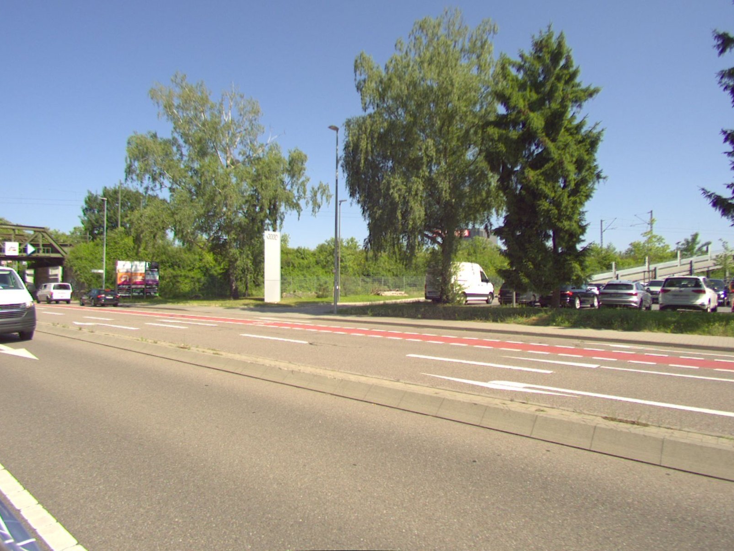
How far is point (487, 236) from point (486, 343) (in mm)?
8639

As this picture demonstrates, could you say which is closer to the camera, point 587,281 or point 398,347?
point 398,347

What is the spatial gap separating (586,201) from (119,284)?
42.9 metres

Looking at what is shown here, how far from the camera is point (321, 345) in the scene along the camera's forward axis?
11.3 meters

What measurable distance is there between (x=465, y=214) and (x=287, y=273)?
3475cm

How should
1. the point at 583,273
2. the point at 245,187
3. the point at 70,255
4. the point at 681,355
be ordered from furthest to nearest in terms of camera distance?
the point at 70,255 > the point at 245,187 > the point at 583,273 > the point at 681,355

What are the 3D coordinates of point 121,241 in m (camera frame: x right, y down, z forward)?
(-29.88, -4.01, 54.65)

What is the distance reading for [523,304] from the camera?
25.2 m

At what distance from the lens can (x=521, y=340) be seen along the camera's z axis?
14.3m

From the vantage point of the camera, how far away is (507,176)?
19.9 m

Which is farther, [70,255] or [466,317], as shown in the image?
[70,255]

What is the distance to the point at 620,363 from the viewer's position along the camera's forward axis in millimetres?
9539

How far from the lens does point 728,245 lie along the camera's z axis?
52.5 metres

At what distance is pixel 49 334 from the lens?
42.0 ft

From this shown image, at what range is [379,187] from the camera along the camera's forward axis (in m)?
24.0

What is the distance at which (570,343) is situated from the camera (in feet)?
45.0

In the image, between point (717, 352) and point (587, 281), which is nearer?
point (717, 352)

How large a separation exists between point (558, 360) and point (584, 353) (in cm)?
178

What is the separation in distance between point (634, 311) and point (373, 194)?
12.6m

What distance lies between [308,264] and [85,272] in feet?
82.5

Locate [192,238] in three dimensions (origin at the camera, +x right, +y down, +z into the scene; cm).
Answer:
(-1390, -291, 3602)

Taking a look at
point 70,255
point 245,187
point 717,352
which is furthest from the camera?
point 70,255

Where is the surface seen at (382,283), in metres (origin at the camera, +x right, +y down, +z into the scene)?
(1.91, 0.99, 56.34)
